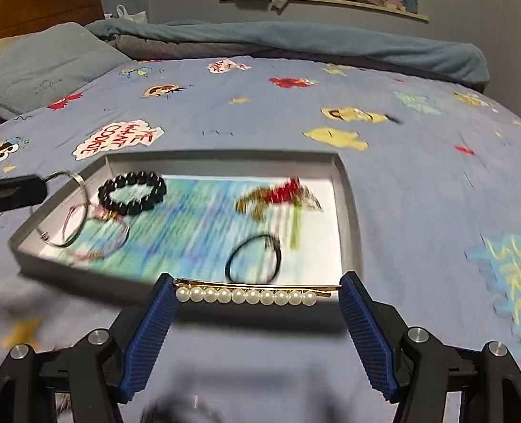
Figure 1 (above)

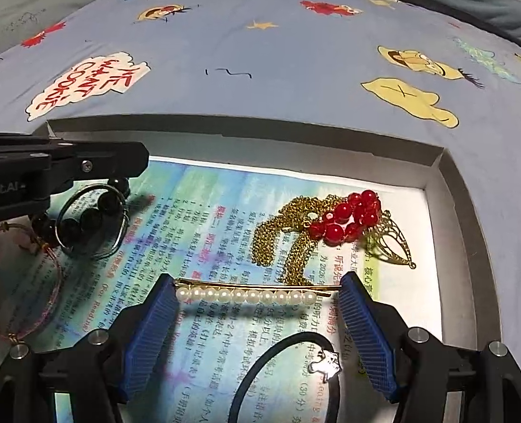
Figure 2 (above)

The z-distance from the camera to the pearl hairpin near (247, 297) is 117 mm.
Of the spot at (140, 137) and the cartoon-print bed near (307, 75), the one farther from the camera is the cartoon-print bed near (307, 75).
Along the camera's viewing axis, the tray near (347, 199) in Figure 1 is 242 mm out.
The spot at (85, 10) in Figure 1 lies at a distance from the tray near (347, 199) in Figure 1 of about 1903 mm.
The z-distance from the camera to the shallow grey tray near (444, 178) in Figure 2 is 140 mm.
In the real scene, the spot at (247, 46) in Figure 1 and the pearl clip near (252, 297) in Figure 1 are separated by 1164 mm, point to point.
